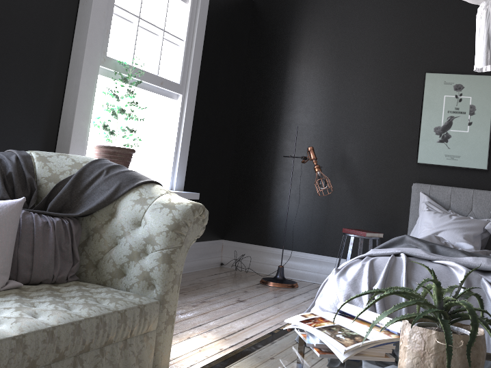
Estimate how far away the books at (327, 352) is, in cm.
210.0
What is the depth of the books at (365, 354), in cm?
205.5
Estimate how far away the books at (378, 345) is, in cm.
210.1
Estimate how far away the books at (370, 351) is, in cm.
208.6
